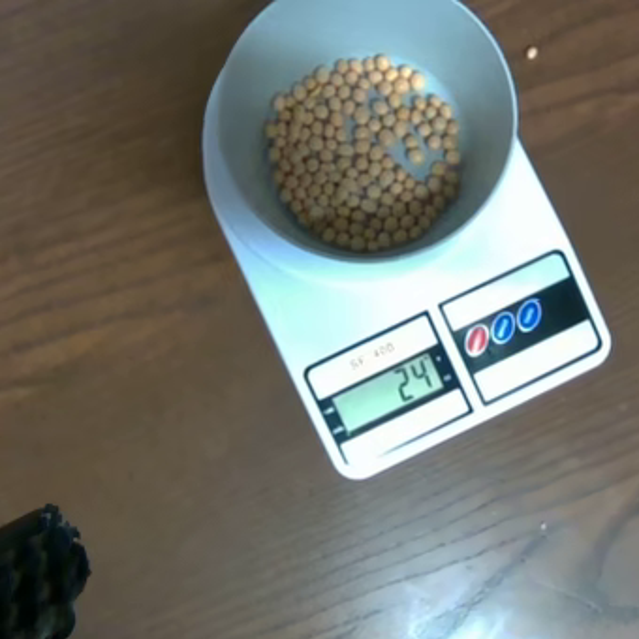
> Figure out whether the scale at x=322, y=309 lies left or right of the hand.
The scale at x=322, y=309 is positioned to the gripper's left.
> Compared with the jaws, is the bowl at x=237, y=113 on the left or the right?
Relative to my fingers, the bowl at x=237, y=113 is on my left.
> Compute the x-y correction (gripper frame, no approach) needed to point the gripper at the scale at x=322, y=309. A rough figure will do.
Aligning the claw with the scale at x=322, y=309 in the end effector's frame takes 2 centimeters to the left and 4 centimeters down.
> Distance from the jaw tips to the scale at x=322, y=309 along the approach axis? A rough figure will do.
Counting only the direction the gripper points, the scale at x=322, y=309 is ahead of the jaw tips by 20 centimeters.
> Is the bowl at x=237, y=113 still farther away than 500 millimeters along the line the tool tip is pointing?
No
